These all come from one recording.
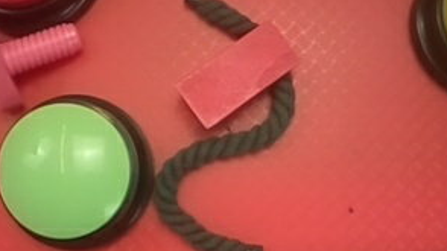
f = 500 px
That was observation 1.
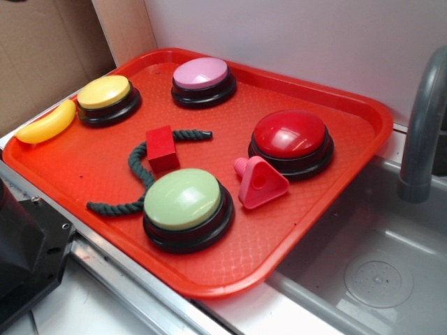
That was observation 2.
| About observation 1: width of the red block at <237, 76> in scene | 3.0 cm. |
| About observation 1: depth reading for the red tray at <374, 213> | 29.0 cm. |
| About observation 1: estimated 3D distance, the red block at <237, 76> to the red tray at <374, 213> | 11.1 cm. |
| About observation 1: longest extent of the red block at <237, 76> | 6.7 cm. |
